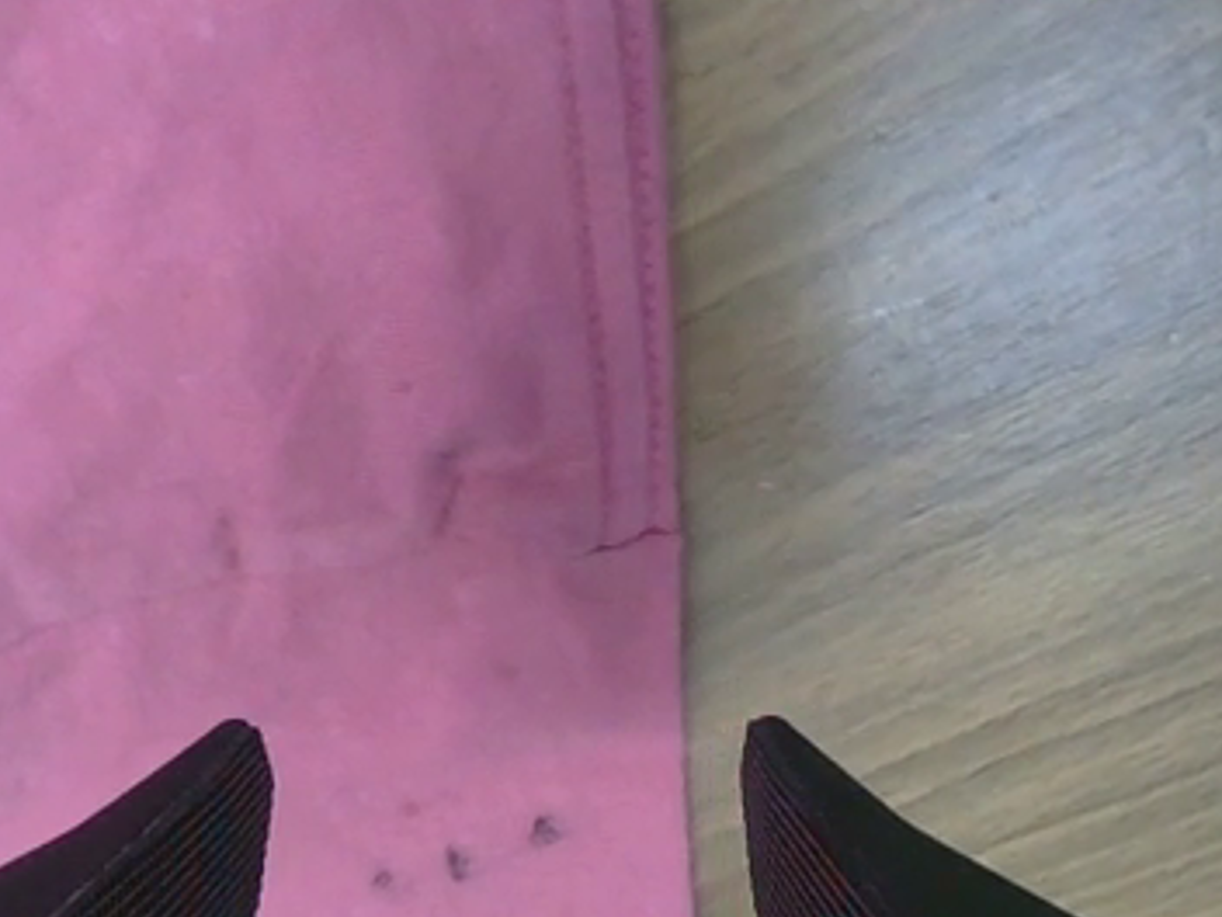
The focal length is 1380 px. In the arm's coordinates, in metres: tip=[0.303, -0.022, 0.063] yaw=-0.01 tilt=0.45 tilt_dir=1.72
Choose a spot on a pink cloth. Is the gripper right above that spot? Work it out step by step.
Pink cloth: at (50, 244)
Where the gripper would land: (535, 582)
Offset right in the image ≈ -0.059 m
Offset up in the image ≈ 0.046 m
Image right, in the arm's axes = (cos(yaw), sin(yaw)) = (cos(-0.01), sin(-0.01)) = (1.000, -0.010)
Image up, in the arm's axes = (-sin(yaw), cos(yaw)) = (0.010, 1.000)
Move = offset right · image right + offset up · image up = -0.059 · (1.000, -0.010) + 0.046 · (0.010, 1.000) = (-0.059, 0.047) m
Goal = tip + move = (0.303, -0.022) + (-0.059, 0.047) = (0.244, 0.025) m
Length of the move = √((-0.059)² + 0.047²) = 0.075 m
Lined up (within 0.02 m)? 0.075 ≥ 0.02, so no
